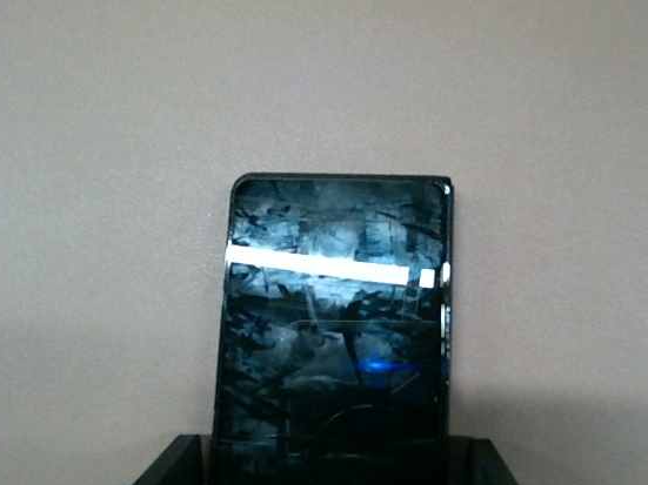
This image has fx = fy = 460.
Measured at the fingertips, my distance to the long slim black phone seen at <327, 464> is 2.8 cm.
